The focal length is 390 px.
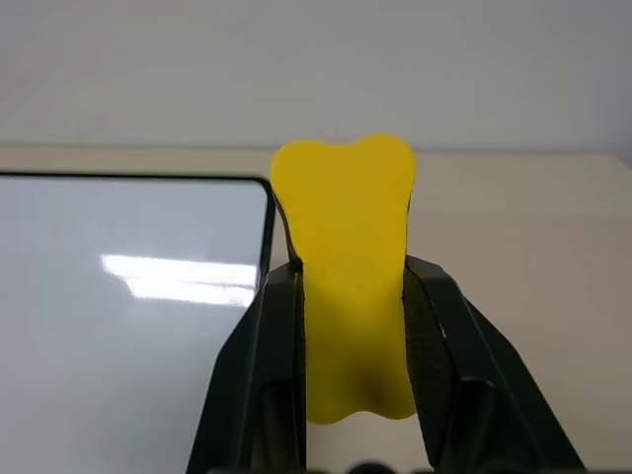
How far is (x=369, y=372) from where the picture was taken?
3.64 inches

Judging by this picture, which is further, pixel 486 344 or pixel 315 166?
pixel 315 166

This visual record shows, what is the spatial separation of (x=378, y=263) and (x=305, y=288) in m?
0.019

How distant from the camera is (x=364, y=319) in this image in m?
0.093

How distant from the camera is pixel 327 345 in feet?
0.303

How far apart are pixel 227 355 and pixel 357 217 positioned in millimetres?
47

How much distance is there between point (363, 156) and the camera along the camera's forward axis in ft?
0.333

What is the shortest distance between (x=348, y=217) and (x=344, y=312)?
0.91 inches

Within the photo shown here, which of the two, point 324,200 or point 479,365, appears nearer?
point 479,365

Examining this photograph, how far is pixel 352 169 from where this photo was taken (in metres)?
0.100

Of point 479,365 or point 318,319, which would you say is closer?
point 479,365

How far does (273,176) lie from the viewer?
10.2cm

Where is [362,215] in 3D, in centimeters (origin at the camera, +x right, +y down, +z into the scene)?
(1.3, -0.5, 9.7)

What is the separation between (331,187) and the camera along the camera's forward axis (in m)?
0.099

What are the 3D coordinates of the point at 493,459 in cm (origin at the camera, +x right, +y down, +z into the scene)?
(2.9, 3.6, 6.2)

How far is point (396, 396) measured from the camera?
9.2 cm

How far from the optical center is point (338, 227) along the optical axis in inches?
3.79

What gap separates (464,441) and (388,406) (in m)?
0.029

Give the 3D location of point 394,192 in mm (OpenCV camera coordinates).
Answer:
(21, -11, 100)

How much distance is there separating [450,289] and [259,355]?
0.131 ft
